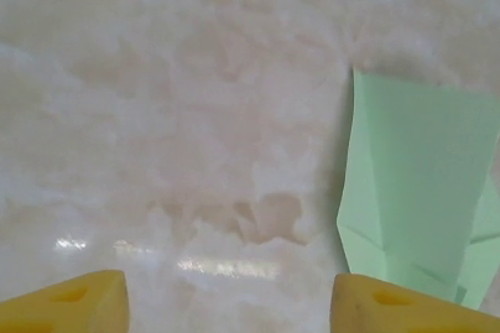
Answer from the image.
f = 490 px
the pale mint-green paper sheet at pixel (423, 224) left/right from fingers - Right: 115 millimetres
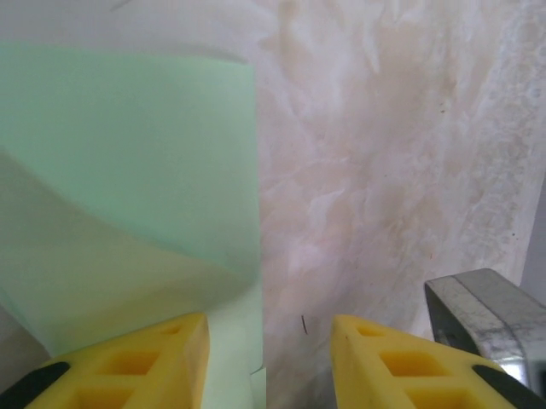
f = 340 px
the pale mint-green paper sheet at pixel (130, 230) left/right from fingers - Left: 32 millimetres
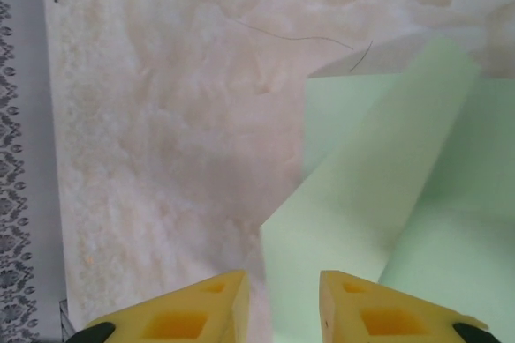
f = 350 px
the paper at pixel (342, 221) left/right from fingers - Right: 24 millimetres
